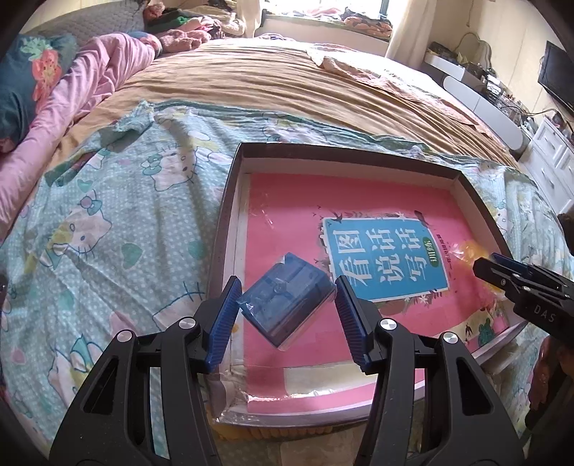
Question: Is the light blue cartoon-cat sheet near (107, 222) farther from the camera than the tan blanket near (268, 82), or is it the other way around?
A) the tan blanket
B) the light blue cartoon-cat sheet
Answer: A

Question: Of the two, the shallow dark-walled box tray near (344, 152) and pixel (285, 365), which one is farther back?
A) the shallow dark-walled box tray near (344, 152)
B) pixel (285, 365)
Answer: A

Question: Compute the depth of the pink book near (359, 201) in camera coordinates.
A) 416 millimetres
B) 222 millimetres
Answer: B

Question: what is distance of pixel (434, 138) to the camera
A) 175 millimetres
B) 369 millimetres
Answer: B

Question: Estimate how far pixel (198, 255) lies from the pink book near (359, 201) in the physical scene.
A) 18 millimetres
B) 37 millimetres
C) 165 millimetres
D) 78 millimetres
Answer: C

Question: Which has the lower depth value, pixel (152, 321) or pixel (172, 261)?
A) pixel (152, 321)
B) pixel (172, 261)
Answer: A

Question: What's the camera depth reading for pixel (99, 194)?
A) 109 millimetres
B) 200 millimetres
C) 365 millimetres
D) 60 millimetres
Answer: B

Question: How far is pixel (198, 255) from where the picture was taken?
A) 168 millimetres
B) 292 millimetres
Answer: A

